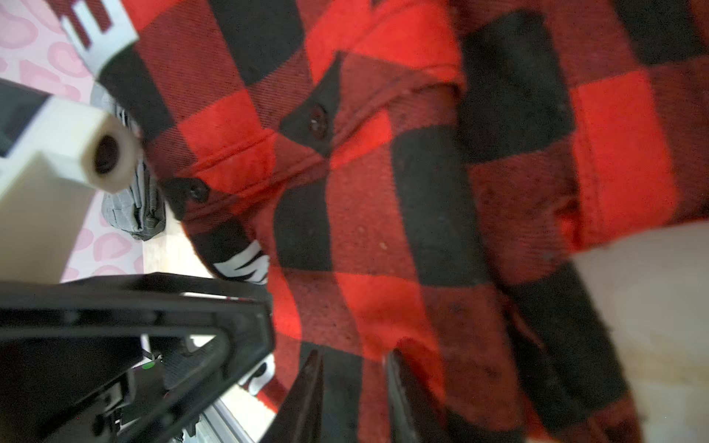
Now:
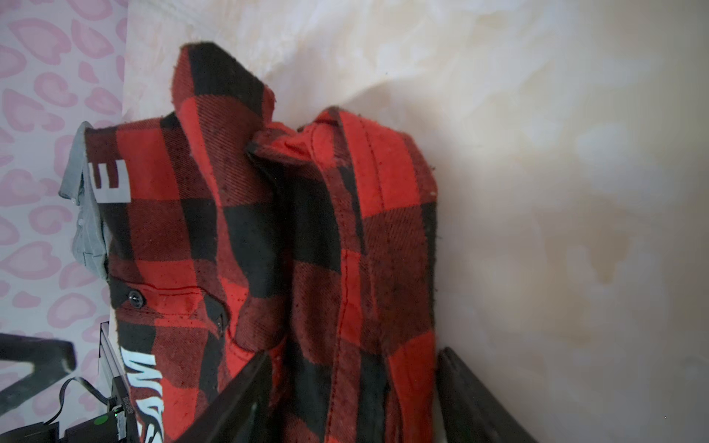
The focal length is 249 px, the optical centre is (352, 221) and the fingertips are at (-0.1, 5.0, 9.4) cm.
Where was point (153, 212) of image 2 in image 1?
[172, 34]
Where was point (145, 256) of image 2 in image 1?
[187, 108]
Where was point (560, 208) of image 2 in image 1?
out of view
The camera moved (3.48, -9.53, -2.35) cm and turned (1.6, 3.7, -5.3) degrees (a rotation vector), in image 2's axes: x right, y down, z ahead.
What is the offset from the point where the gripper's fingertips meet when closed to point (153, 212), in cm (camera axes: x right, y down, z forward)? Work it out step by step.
Match in image 1: (172, 34)
Lens distortion: small
Corrected for the turn = (172, 34) rotated by (-1.6, -3.7, 5.3) degrees = (169, 19)
Disparity in y = 19 - 212 = -193 px
Pixels from centre = 19 - 221 = -202 px
Depth = (focal length * move down - pixels from centre * move ahead) / disparity = (249 * (-9.53) - (-202) * (-2.35)) / (-193) = (-2372.97 - 474.7) / (-193) = -2847.67 / (-193) = 14.8 cm
Right of the camera = (x - centre x) * depth / focal length = (153 - 352) * 14.8 / 249 = -11.8 cm
Down from the camera = (y - centre y) * depth / focal length = (212 - 221) * 14.8 / 249 = -0.5 cm
From the fingertips = (right, down, depth) - fingertips = (-11.8, -0.5, 14.8) - (-0.1, 5.0, 9.4) = (-11.7, -5.5, 5.4) cm
If I closed now, would that point be between the fingertips? no
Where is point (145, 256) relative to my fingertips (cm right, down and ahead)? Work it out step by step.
Match in image 1: (187, 108)
Lens distortion: small
Corrected for the turn = (187, 108) rotated by (-1.6, -3.7, 5.3) degrees = (177, 96)
Disparity in y = 96 - 256 = -160 px
Pixels from centre = 96 - 221 = -125 px
Depth = (focal length * move down - pixels from centre * move ahead) / disparity = (249 * (-9.53) - (-125) * (-2.35)) / (-160) = (-2372.97 - 293.75) / (-160) = -2666.72 / (-160) = 16.7 cm
Right of the camera ≈ -13.9 cm
Down from the camera ≈ 2.1 cm
From the fingertips = (right, down, depth) - fingertips = (-13.9, 2.1, 16.7) - (-0.1, 5.0, 9.4) = (-13.8, -2.9, 7.3) cm
If I closed now, would that point be between the fingertips? no
